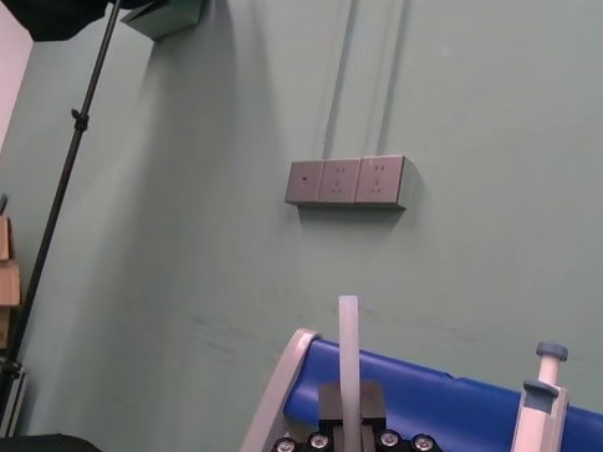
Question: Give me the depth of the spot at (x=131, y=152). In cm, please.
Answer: Roughly 158.8 cm

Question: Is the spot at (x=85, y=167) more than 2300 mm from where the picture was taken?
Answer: No

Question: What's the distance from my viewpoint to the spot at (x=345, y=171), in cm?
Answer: Roughly 92.6 cm

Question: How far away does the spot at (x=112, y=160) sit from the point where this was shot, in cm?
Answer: Roughly 165.9 cm

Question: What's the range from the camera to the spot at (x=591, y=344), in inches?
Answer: Roughly 24.7 in

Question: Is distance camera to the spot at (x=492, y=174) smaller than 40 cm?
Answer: No

